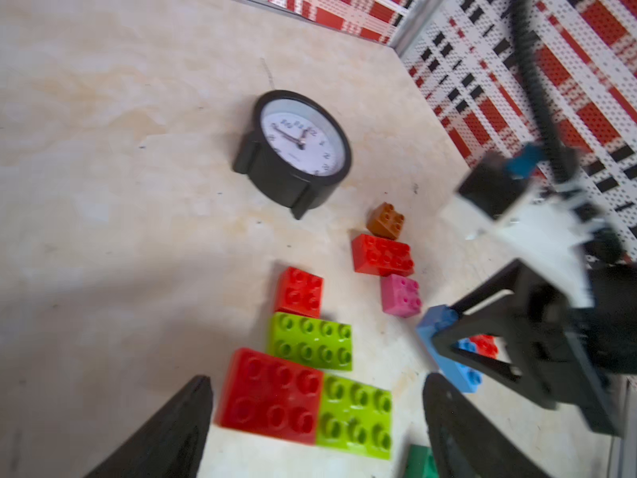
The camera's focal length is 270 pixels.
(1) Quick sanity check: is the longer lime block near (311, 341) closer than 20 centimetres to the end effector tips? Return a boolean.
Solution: true
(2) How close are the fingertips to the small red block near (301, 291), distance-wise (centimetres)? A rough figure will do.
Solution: 11 centimetres
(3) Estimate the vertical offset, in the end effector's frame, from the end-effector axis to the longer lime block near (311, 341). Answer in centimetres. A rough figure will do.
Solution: down 6 centimetres
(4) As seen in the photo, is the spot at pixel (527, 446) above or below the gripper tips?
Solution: below
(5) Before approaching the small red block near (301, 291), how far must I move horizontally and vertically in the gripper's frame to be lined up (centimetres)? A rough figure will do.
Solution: left 1 centimetre / down 4 centimetres
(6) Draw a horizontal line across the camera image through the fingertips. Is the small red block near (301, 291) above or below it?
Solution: above
